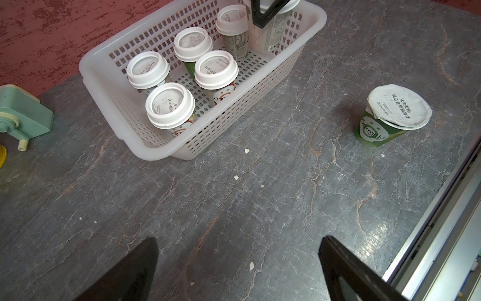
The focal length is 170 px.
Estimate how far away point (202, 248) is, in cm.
23.6
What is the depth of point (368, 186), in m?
0.250
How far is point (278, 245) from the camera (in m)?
0.229
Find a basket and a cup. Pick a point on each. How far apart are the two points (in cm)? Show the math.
Basket: at (264, 69), depth ≈ 22.6 cm
Cup: at (147, 68), depth ≈ 29.3 cm
Gap in the image plane ≈ 19.5 cm
Depth gap = 29.3 − 22.6 = 6.7 cm
Straight-line distance = √(gap in the image plane² + depth gap²) = √(19.5² + 6.7²) = 20.6 cm
